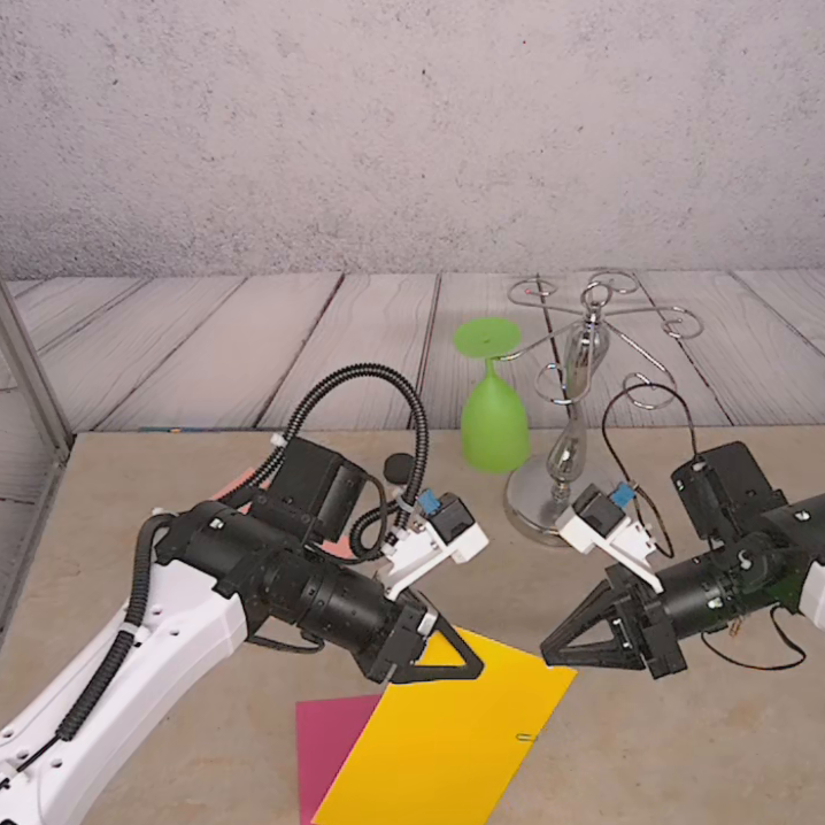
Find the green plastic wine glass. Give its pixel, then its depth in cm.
(494, 439), 101.6 cm
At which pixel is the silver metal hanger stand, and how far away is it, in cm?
(609, 307), 92.5 cm
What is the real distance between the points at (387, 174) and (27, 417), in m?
0.611
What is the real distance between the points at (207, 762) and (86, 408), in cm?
57.5
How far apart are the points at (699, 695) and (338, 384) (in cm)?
58.8
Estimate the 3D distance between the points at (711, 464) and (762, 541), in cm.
9.0
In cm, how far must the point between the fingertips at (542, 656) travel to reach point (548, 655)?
0.8
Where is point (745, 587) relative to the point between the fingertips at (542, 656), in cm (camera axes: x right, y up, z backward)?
13.3, 6.5, 8.7
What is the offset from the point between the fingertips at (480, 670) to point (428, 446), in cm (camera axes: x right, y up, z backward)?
-4.3, 17.6, 4.9
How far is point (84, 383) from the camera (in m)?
1.210
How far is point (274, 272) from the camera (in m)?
1.079
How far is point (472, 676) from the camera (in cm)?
68.9
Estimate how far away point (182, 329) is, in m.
1.136
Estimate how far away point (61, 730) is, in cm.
45.4
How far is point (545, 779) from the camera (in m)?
0.908
